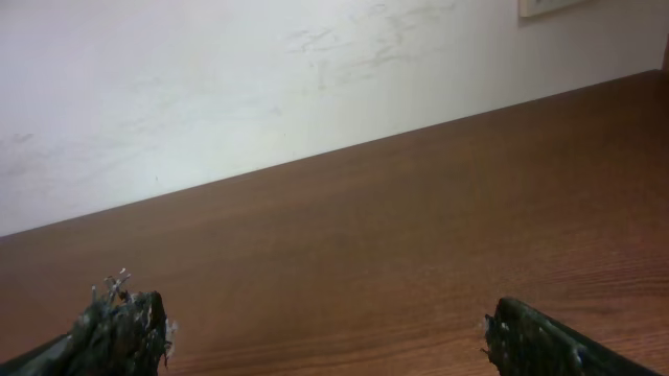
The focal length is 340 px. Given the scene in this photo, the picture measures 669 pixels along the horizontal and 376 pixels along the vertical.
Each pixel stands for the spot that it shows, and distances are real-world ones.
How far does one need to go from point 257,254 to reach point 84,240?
37.2 cm

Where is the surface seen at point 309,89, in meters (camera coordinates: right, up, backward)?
(-0.037, 0.166, -0.576)

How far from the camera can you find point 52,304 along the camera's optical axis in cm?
44.0

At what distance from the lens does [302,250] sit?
40.2 cm

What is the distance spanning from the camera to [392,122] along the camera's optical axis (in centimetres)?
61.1

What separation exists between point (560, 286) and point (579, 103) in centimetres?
40.4

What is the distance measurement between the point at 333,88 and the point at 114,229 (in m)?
0.45

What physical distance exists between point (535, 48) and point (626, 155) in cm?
25.1

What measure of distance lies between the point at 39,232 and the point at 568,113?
97.9 cm

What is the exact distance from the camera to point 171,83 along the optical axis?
56.1cm

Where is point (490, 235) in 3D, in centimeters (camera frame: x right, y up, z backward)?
(16.1, -4.9, -34.2)

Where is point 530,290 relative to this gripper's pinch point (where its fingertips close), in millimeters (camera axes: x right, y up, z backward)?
(164, -50, -182)

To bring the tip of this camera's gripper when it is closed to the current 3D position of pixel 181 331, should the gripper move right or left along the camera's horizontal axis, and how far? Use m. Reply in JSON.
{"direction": "left", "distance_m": 0.151}

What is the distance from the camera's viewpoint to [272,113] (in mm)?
594

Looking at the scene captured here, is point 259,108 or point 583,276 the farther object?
point 259,108

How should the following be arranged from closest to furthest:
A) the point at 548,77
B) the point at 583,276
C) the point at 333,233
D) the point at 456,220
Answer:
the point at 583,276 → the point at 456,220 → the point at 333,233 → the point at 548,77

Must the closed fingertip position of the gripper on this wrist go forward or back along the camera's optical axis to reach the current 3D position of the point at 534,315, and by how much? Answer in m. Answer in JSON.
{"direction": "back", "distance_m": 0.017}

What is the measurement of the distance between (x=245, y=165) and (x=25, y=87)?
37.4 centimetres

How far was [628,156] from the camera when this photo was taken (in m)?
0.39

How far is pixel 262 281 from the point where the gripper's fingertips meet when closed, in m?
0.30

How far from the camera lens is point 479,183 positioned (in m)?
0.42

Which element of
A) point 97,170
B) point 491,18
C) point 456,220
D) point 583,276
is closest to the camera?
point 583,276

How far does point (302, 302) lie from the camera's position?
0.33 m

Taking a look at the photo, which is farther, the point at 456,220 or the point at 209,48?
the point at 209,48

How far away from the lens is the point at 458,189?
42.6cm

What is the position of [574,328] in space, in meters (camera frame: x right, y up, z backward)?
(0.175, -0.102, -0.242)

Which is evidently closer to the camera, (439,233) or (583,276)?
(583,276)
